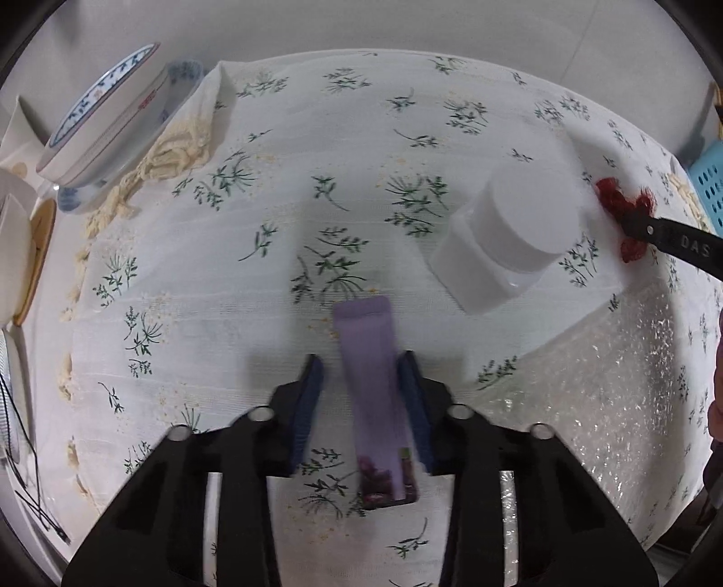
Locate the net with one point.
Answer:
(623, 208)

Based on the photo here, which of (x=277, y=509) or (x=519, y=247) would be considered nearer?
(x=519, y=247)

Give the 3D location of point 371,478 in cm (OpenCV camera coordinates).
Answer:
(0.6, 8.4, 10.9)

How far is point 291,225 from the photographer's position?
0.15 metres

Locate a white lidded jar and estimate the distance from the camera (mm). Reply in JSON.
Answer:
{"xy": [505, 239], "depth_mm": 76}

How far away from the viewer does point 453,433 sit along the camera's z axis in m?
0.07

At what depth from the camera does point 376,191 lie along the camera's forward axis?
150mm

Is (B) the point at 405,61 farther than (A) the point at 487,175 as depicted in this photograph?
Yes

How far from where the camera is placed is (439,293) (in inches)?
5.32

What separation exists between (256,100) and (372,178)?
0.447ft

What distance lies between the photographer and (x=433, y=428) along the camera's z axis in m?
0.08

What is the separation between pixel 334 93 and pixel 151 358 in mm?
227

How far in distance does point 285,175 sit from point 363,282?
8.4 centimetres

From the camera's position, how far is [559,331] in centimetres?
12.7

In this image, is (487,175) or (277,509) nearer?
(277,509)

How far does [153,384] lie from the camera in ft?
0.41

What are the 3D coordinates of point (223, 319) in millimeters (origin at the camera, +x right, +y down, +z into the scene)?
(-72, 12, 134)

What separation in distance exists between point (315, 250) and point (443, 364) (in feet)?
0.28

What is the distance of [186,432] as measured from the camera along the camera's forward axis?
0.07 meters

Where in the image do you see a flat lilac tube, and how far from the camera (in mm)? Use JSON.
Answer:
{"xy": [374, 388], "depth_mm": 122}
